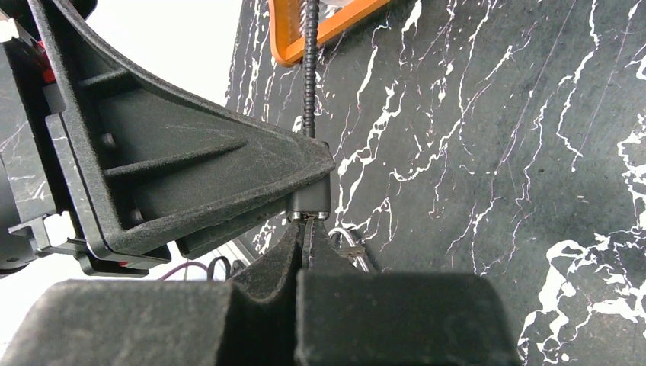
true distance the point at 49,238 to the point at 507,65	27.9 cm
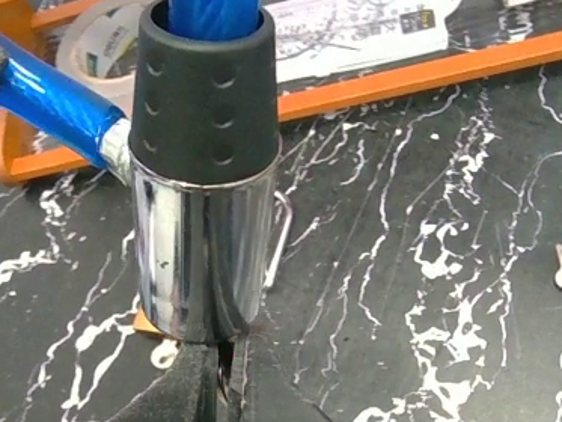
true distance the chrome lock barrel @ 198,255 to the black sleeve @ 208,83	3.1 cm
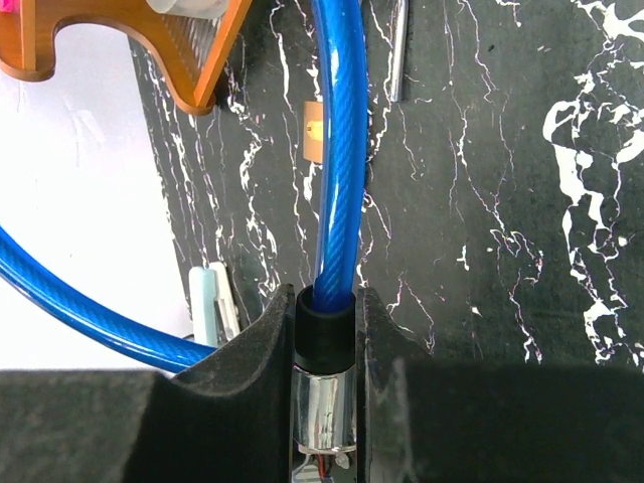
true distance the point at 472,41 to the thin metal rod @ 399,50	5.1 cm
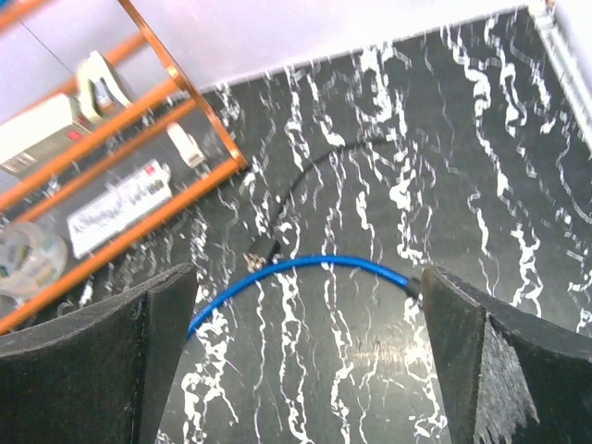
true distance the point at 429,139 to the padlock @ 307,261	23.8 cm
